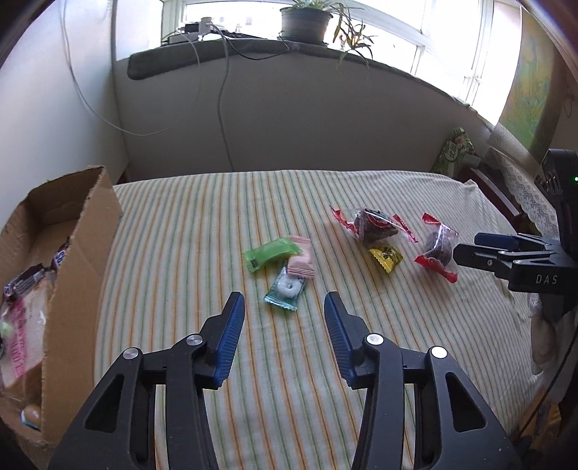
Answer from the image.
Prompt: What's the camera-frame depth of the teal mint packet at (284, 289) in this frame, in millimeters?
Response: 167 mm, roughly.

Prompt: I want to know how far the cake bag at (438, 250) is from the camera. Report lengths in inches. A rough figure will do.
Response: It's roughly 7 in from the lens.

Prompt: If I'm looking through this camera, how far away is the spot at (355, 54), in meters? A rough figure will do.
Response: Approximately 0.42 m.

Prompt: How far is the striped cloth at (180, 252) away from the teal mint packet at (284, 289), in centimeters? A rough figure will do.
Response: I'd say 10 cm.

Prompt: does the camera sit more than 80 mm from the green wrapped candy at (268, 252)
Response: Yes

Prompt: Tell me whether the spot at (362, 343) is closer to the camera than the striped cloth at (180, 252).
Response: Yes

